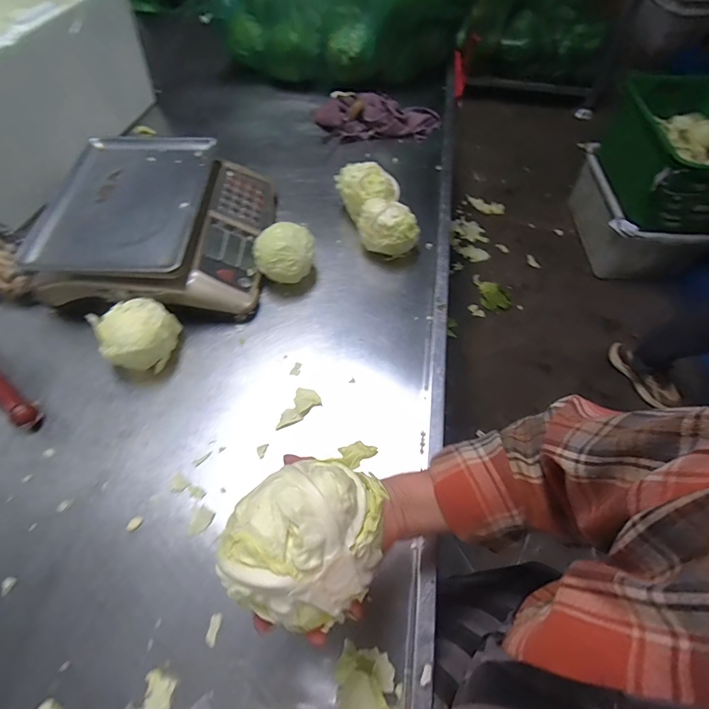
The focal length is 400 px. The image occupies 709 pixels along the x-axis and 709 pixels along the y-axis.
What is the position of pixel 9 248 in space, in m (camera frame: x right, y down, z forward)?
(-0.556, -0.171, 0.649)

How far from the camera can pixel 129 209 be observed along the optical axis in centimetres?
66.4

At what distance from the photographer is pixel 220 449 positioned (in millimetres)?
560

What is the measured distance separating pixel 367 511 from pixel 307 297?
0.491 metres

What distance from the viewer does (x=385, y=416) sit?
0.601m

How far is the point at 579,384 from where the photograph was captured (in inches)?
59.10

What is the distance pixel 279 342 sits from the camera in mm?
652

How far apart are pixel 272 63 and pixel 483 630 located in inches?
48.45

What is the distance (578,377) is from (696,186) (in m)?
0.741

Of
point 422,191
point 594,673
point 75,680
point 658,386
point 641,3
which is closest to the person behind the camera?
point 594,673

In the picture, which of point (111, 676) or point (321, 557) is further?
point (111, 676)

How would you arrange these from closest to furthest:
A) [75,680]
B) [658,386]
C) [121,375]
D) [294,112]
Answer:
[75,680], [121,375], [294,112], [658,386]

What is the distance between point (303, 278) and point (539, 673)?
616 millimetres

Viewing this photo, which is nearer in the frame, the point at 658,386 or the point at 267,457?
the point at 267,457

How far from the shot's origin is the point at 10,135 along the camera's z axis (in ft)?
2.249

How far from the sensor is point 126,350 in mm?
557

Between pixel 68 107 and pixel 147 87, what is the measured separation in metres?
0.270

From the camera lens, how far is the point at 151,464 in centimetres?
54.9

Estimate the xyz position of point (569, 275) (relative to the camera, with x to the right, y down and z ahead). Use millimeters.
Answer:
(905, -334, 1694)

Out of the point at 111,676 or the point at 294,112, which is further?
the point at 294,112

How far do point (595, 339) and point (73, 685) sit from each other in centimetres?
170.5

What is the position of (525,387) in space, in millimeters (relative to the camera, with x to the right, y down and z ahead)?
(644, 123, 1510)

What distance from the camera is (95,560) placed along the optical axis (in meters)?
0.488
